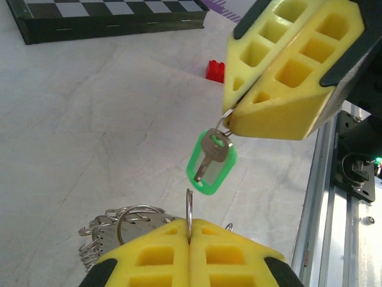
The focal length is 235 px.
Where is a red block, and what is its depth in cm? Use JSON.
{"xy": [215, 70], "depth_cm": 41.8}
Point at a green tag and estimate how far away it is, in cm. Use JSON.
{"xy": [210, 179], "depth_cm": 11.4}
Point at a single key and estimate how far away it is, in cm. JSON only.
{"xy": [213, 149], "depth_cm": 10.6}
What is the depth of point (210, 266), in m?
0.06
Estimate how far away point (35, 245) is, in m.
0.22
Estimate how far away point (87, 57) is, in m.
0.38
